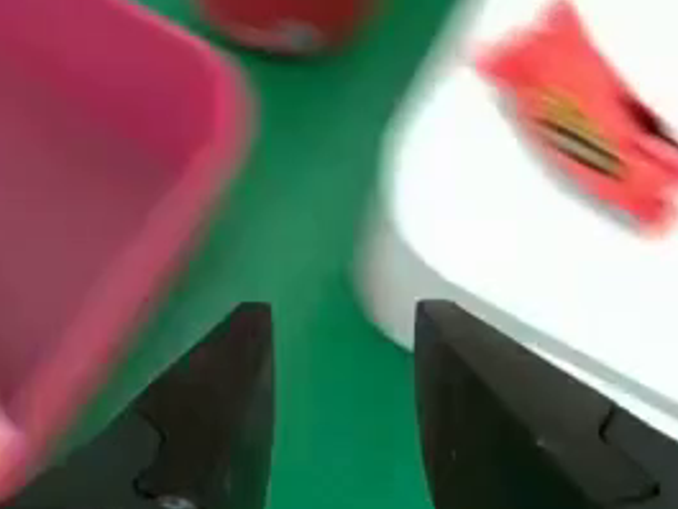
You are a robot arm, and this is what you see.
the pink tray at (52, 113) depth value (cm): 23.7
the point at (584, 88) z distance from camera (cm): 24.0
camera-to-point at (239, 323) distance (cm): 9.6
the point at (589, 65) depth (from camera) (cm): 24.2
